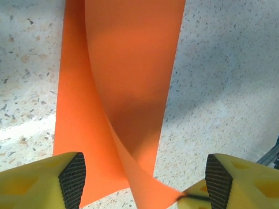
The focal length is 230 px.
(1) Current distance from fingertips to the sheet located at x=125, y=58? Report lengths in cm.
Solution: 8.3 cm.
